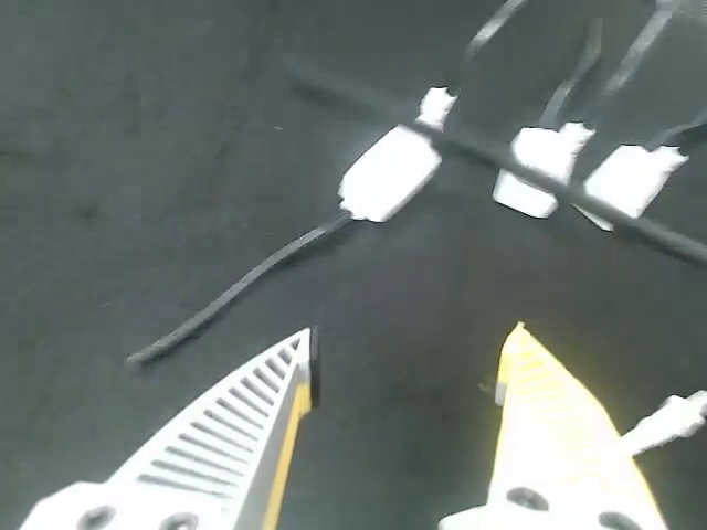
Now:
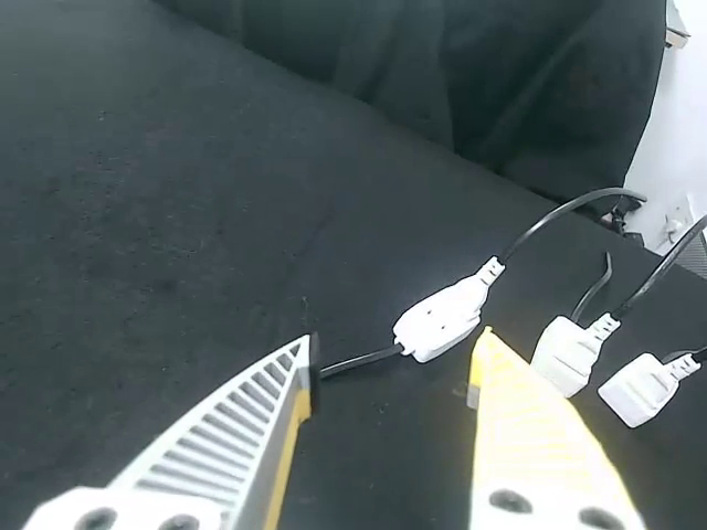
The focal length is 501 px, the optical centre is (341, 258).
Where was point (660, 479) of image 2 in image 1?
[643, 278]
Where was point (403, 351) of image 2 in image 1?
[355, 217]
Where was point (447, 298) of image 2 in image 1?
[393, 147]
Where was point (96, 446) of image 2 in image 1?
[65, 392]
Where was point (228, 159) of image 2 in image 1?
[116, 35]
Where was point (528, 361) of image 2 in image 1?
[497, 187]
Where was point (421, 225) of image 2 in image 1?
[361, 55]
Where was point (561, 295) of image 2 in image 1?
[534, 97]
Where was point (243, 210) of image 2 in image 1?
[149, 96]
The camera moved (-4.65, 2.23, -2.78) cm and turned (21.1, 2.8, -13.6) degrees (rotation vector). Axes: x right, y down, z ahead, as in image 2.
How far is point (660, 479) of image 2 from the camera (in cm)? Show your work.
Same point in image 1: (643, 278)
Lens distortion: small
Corrected for the turn = (643, 278) rotated by (-21.1, -2.8, 13.6) degrees = (606, 547)
Disparity in y = 547 − 479 = 68 px
Pixels from centre = 547 − 258 = 289 px
Depth = (focal length × move down − pixels from centre × move ahead) ÷ disparity = (501 × 2.23 − 289 × (-2.78)) ÷ 68 = (1117.23 − (-803.42)) ÷ 68 = 1920.65 ÷ 68 = 28.2 cm
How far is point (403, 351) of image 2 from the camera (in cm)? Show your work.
Same point in image 1: (355, 217)
Lens distortion: small
Corrected for the turn = (355, 217) rotated by (-21.1, -2.8, 13.6) degrees = (318, 406)
Disparity in x = 318 − 403 = -85 px
Pixels from centre = 318 − 341 = -23 px
Depth = (focal length × move right − pixels from centre × move ahead) ÷ disparity = (501 × (-4.65) − (-23) × (-2.78)) ÷ (-85) = (-2329.65 − 63.94) ÷ (-85) = -2393.59 ÷ (-85) = 28.2 cm
